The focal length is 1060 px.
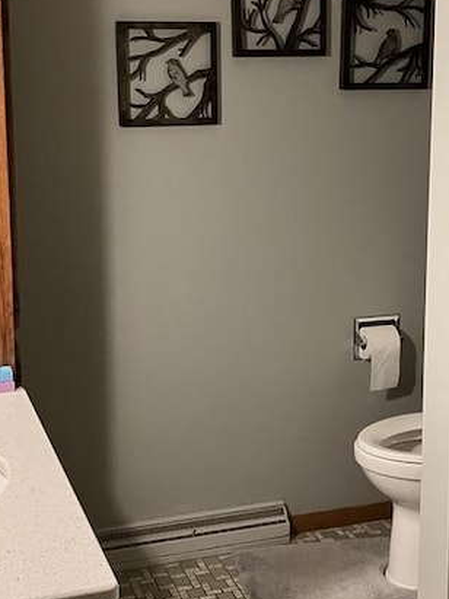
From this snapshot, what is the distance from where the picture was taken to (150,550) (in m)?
3.17

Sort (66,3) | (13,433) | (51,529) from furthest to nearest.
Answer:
(66,3) > (13,433) > (51,529)

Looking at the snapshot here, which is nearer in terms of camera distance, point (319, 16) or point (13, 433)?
point (13, 433)

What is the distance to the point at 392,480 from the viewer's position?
2881 mm

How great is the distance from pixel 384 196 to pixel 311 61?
0.48 m

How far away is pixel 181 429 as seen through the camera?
3.19m

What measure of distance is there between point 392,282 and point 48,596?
2102 mm

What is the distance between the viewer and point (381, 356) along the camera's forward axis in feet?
10.7

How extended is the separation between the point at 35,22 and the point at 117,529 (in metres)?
1.47

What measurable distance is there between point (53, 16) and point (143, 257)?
711 millimetres

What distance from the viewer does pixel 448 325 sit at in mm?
2305

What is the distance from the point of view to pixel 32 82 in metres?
2.85

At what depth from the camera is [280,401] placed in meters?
3.28

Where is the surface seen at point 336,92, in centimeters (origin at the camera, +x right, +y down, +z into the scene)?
(33, -62, 313)

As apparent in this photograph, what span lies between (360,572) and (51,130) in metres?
1.53

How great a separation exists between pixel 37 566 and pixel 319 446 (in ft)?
6.40

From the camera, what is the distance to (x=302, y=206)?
10.4 ft

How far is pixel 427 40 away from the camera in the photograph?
3202 mm

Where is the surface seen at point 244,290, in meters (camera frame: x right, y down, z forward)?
(0.06, -0.03, 3.17)

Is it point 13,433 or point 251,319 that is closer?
point 13,433

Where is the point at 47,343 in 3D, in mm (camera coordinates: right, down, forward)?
(-497, 122, 3002)

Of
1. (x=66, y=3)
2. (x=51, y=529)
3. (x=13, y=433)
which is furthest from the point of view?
(x=66, y=3)

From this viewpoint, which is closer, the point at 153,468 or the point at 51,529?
the point at 51,529
